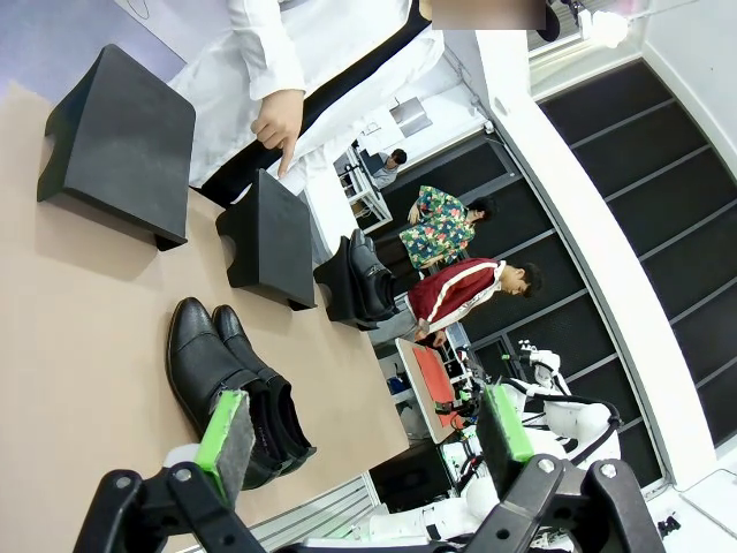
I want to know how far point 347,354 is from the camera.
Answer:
111.6 cm
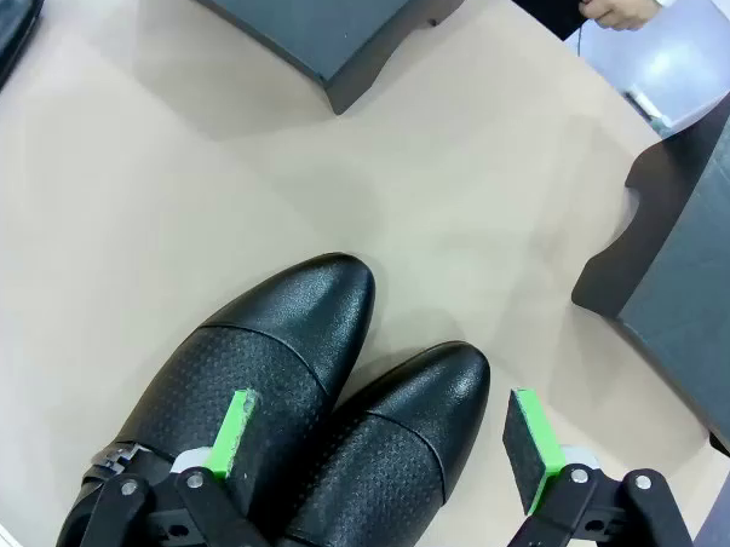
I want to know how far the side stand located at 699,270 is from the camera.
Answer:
22.4 cm
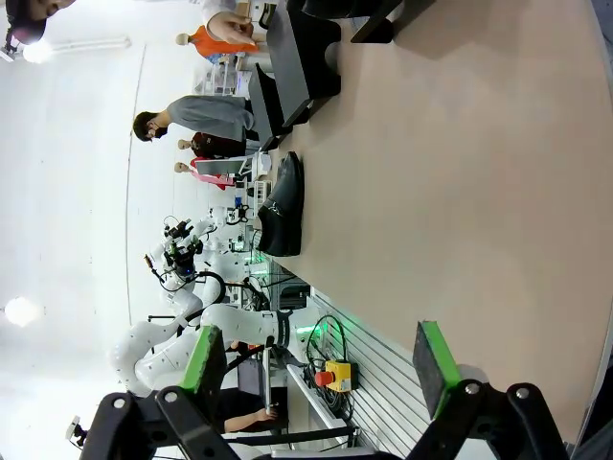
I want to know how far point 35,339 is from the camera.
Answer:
403.6 cm
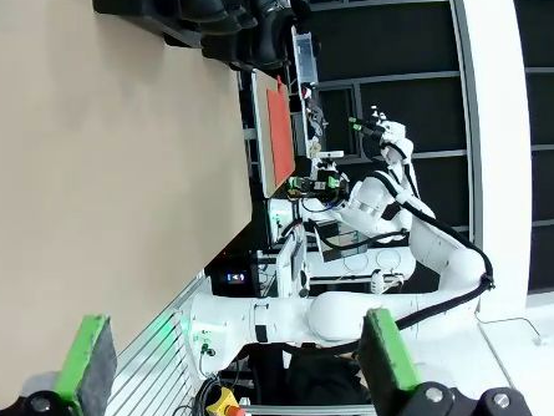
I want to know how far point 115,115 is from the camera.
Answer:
51.4 cm
